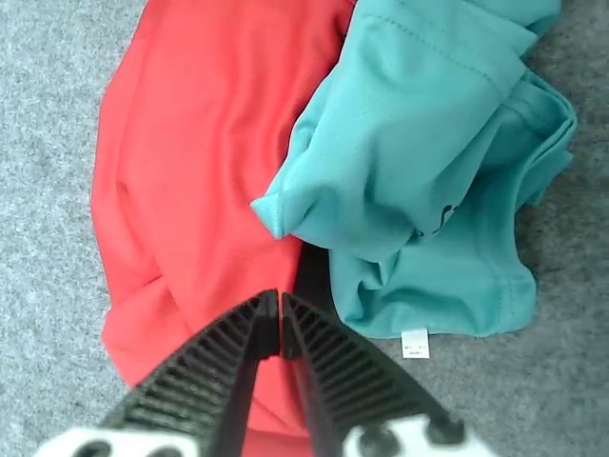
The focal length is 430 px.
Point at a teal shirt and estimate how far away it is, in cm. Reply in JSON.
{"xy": [430, 133], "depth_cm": 13.7}
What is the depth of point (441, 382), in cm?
24.2
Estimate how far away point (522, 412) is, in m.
0.232
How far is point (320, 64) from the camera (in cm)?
19.5
